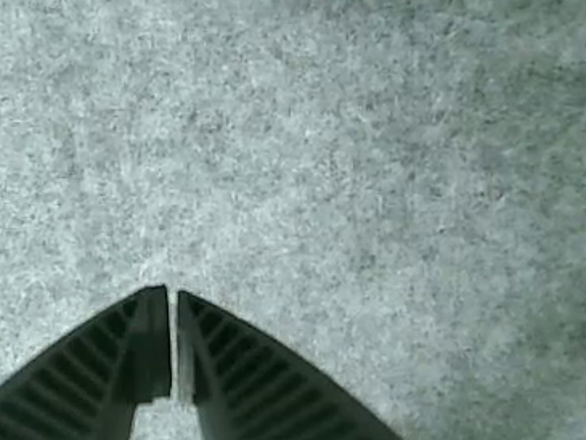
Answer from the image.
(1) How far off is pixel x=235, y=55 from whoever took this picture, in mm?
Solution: 209 mm
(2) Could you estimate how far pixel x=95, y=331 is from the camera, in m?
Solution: 0.116 m
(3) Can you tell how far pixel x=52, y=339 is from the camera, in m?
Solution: 0.235 m
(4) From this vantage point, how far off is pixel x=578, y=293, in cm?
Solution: 24.5 cm
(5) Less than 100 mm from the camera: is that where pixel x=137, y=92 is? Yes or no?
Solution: no
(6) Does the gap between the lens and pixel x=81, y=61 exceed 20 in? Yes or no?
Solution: no
